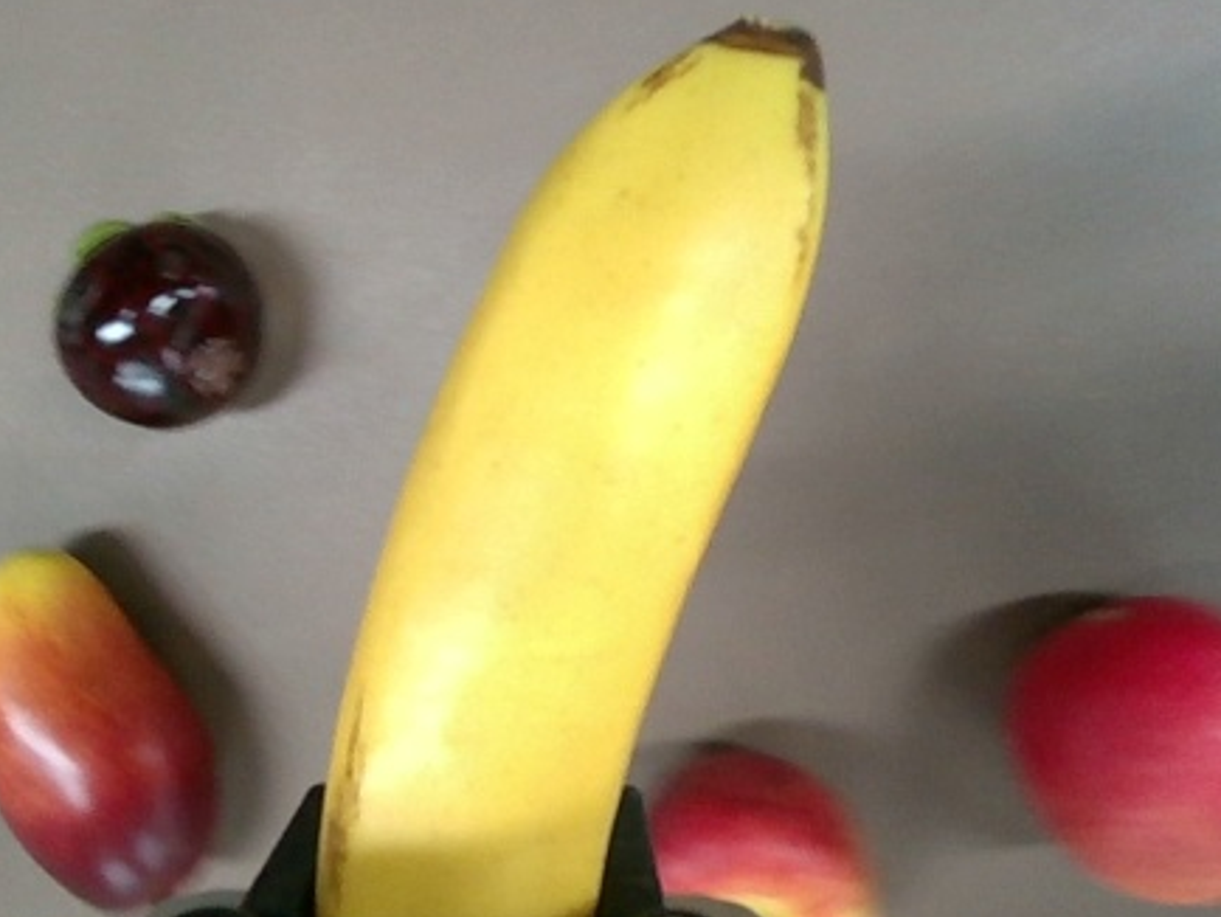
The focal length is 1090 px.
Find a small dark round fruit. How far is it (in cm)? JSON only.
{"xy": [158, 319], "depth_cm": 30.0}
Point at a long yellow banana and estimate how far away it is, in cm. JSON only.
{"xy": [586, 575], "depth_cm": 11.9}
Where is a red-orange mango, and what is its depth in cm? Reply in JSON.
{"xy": [82, 724], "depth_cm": 32.5}
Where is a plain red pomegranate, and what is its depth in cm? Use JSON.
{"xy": [1183, 749], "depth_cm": 26.1}
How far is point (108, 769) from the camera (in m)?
0.33
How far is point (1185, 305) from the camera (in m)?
0.31
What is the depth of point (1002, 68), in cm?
30.3
